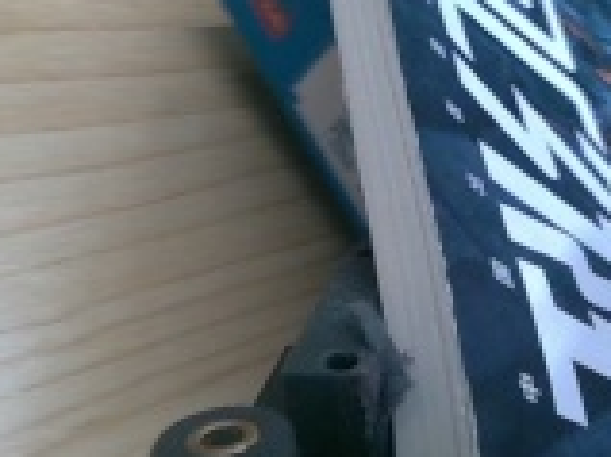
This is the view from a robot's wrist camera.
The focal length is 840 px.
From where this photo was taken, how far away is point [582, 324]? (in metres)
Answer:
0.11
From where this photo was taken, how far away is point [305, 213]? (in metres)
Answer:
0.19
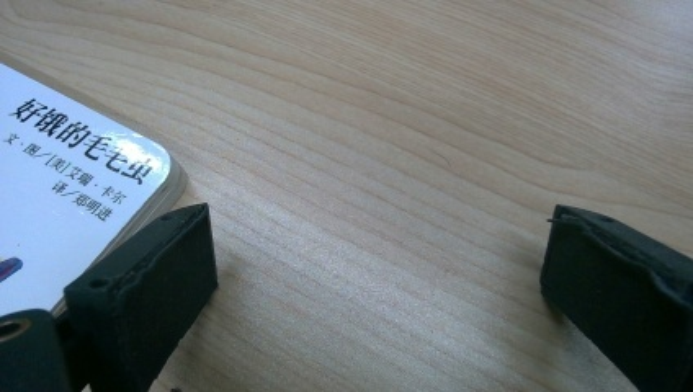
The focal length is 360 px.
From where this photo was taken, how far away is point [482, 234]? (in metres)
Answer:
0.10
From where this photo was taken, how far away is point [46, 152]? (in metres)
Answer:
0.10
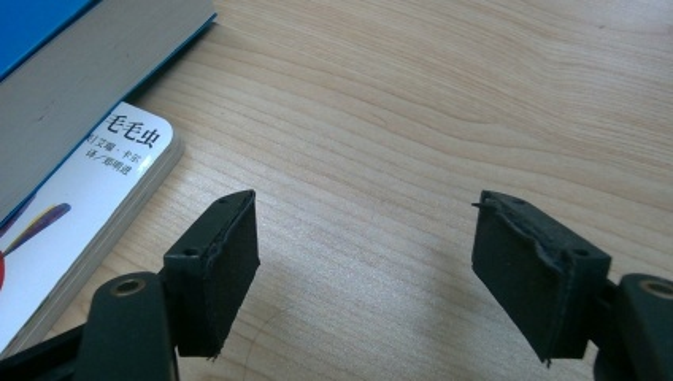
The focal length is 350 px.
From where this photo was taken, how far away is point [484, 105]? (in metres)
Answer:
0.15
From where this photo was taken, how far away is point [319, 59]? (in metres)
Answer:
0.16
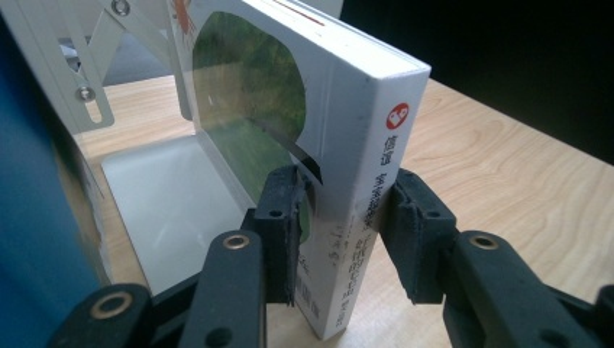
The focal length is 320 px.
From where this photo was taken, how far away is point [151, 44]? (in metres)
Answer:
0.21
From where this photo was taken, how far away is point [372, 305]? (in metres)
Answer:
0.16
